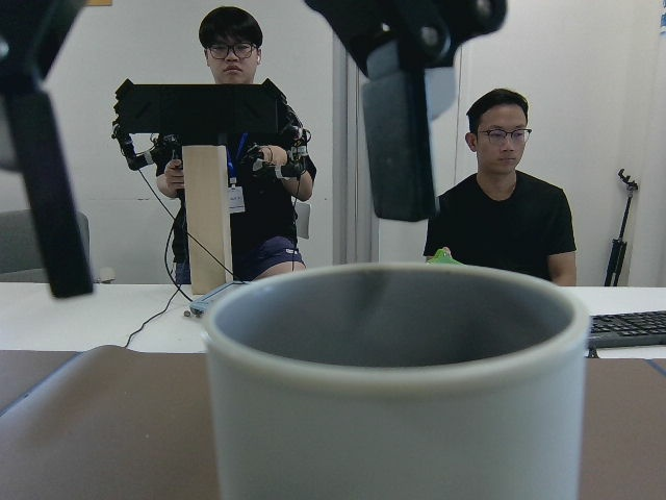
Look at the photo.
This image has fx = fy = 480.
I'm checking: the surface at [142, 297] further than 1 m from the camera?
yes

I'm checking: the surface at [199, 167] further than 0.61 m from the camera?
yes

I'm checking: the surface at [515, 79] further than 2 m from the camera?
yes

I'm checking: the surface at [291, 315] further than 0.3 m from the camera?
no

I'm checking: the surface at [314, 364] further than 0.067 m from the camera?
yes

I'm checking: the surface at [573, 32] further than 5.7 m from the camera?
no

